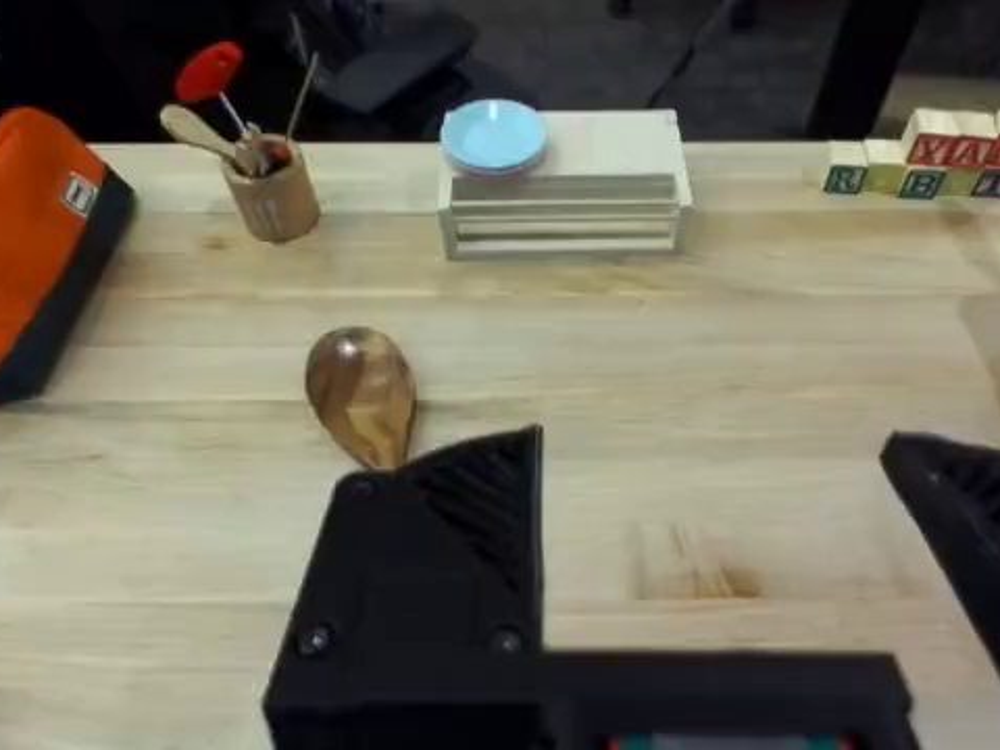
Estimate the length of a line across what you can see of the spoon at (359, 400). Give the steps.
Actual size: about 6.3 cm
Endpoints: (321, 420), (411, 376)
Size in pixels = sqrt((411 - 321)^2 + (420 - 376)^2) = 100 px
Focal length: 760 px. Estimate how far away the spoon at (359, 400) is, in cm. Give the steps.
Distance from the camera = focal length * actual size / size in pixels = 760 * 6.3 / 100 = 47.9 cm
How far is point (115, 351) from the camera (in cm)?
53.6
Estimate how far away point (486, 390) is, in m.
0.52
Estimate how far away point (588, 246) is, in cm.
58.1
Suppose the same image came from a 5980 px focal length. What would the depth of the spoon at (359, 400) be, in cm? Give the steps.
Distance from the camera = focal length * actual size / size in pixels = 5980 * 6.3 / 100 = 376.7 cm
